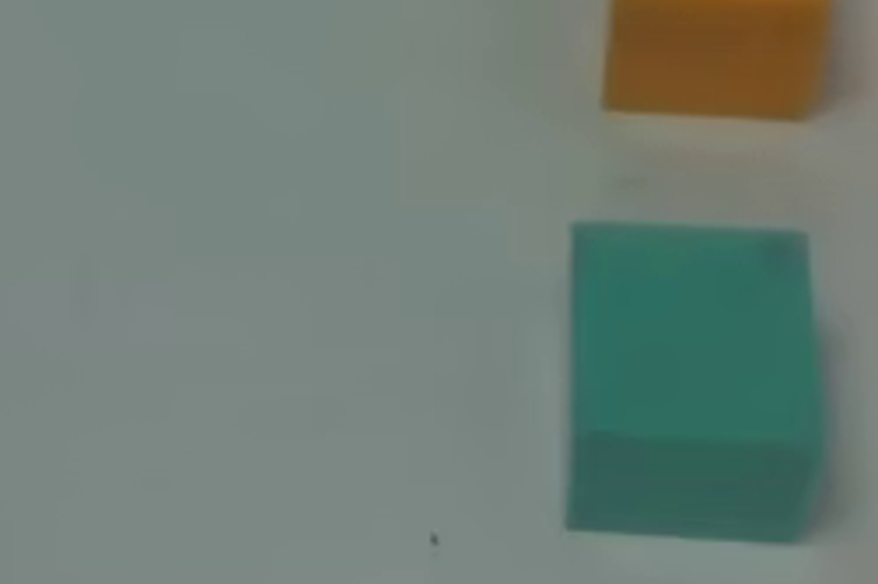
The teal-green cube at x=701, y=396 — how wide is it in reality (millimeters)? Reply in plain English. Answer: Something like 40 millimeters.
